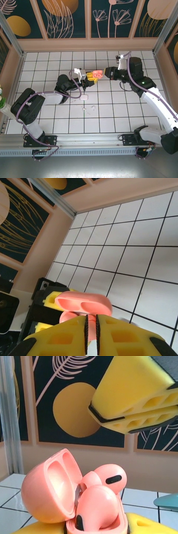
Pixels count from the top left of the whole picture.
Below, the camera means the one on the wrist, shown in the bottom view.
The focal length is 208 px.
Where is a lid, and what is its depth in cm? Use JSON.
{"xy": [49, 486], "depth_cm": 6.2}
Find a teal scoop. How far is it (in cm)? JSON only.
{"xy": [175, 500], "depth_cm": 53.3}
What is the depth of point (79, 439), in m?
0.708
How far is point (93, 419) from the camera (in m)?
0.675
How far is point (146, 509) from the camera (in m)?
0.533
